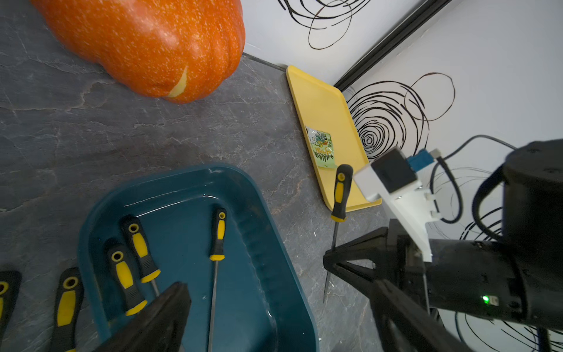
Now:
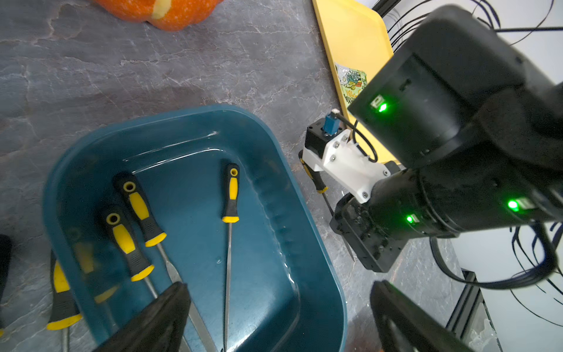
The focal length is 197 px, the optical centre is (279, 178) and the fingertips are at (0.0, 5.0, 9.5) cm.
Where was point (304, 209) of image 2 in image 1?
[281, 248]
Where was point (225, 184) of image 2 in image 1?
[214, 226]
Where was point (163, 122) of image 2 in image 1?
[170, 177]
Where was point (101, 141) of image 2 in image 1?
[123, 192]
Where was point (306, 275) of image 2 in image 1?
[283, 311]
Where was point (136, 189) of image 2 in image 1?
[139, 230]
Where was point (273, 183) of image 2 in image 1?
[255, 225]
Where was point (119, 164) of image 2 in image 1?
[127, 208]
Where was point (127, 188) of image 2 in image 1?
[131, 229]
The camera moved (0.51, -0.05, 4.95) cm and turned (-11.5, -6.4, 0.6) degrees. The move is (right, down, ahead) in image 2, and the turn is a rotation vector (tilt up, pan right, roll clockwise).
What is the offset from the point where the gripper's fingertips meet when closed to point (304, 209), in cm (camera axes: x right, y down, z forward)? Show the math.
In image 1: (281, 248)
Lens distortion: small
Corrected for the turn = (281, 248) rotated by (11.5, 6.4, -0.6) degrees = (303, 206)
Shift in y = 206 − 209 = -3 px, too small to triangulate
Depth ≈ 19.2 cm
Right of the camera = (x − centre x) × depth / focal length = (304 − 279) × 19.2 / 197 = 2.4 cm
Down from the camera = (y − centre y) × depth / focal length = (209 − 178) × 19.2 / 197 = 3.0 cm
Offset = (right, down, depth) − fingertips = (2.4, 3.0, 19.2) − (0.0, 5.0, 9.5) = (2.4, -2.0, 9.7) cm
Between the fingers? no
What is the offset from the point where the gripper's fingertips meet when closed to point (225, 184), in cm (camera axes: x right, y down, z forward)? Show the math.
In image 1: (214, 226)
Lens distortion: small
Corrected for the turn = (214, 226) rotated by (11.5, 6.4, -0.6) degrees = (239, 185)
Shift in x = 239 − 225 = 14 px
Pixels from centre = 239 − 279 = -40 px
Depth = (focal length × move right − pixels from centre × move ahead) / shift = (197 × 0.51 − (-40) × 4.95) / 14 = (100.47 − (-198)) / 14 = 298.47 / 14 = 21.3 cm
Right of the camera = (x − centre x) × depth / focal length = (225 − 279) × 21.3 / 197 = -5.8 cm
Down from the camera = (y − centre y) × depth / focal length = (184 − 178) × 21.3 / 197 = 0.6 cm
Offset = (right, down, depth) − fingertips = (-5.8, 0.6, 21.3) − (0.0, 5.0, 9.5) = (-5.8, -4.4, 11.8) cm
Between the fingers? no
